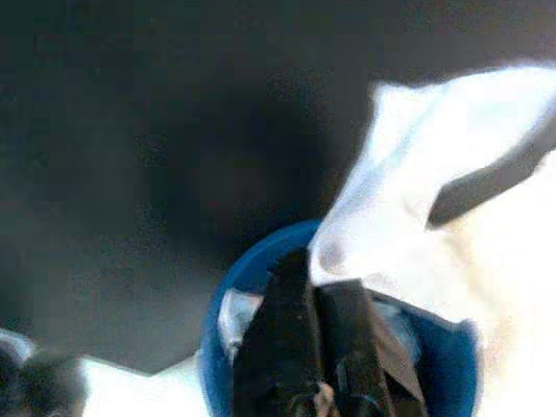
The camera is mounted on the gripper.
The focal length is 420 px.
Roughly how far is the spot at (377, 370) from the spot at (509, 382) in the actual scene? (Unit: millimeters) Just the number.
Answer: 630
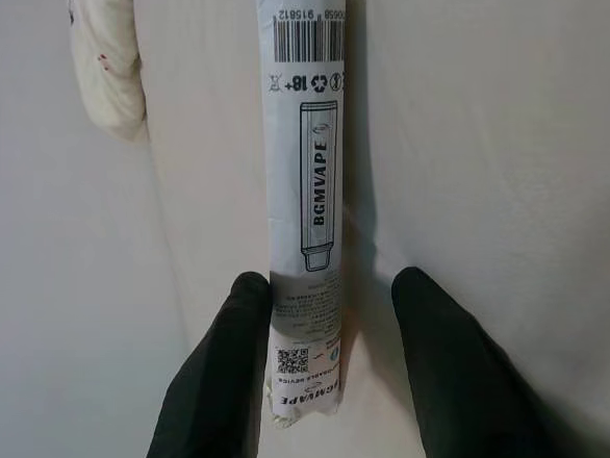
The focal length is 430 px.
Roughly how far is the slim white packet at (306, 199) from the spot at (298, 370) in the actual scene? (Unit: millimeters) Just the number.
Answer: 49
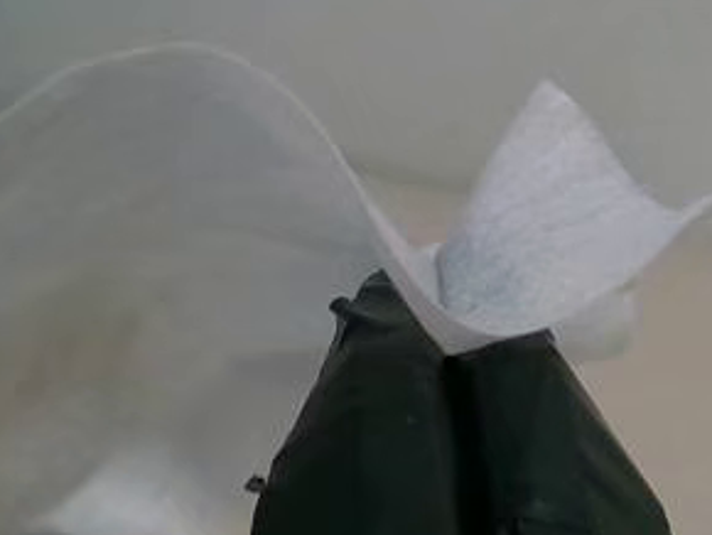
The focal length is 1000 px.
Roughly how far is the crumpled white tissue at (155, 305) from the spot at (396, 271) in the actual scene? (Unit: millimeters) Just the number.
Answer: 54
